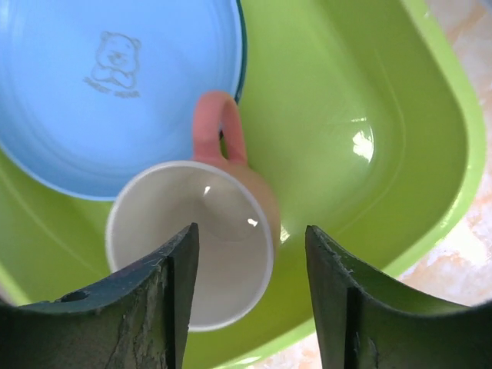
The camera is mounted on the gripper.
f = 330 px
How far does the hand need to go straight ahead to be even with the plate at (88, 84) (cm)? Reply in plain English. Roughly 13.7 cm.
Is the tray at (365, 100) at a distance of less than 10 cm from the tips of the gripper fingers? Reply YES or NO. NO
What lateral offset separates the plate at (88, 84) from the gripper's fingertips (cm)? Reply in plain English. Estimate: 12.5 cm to the left.
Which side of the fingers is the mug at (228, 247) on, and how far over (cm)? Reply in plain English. Estimate: 1.7 cm to the left.
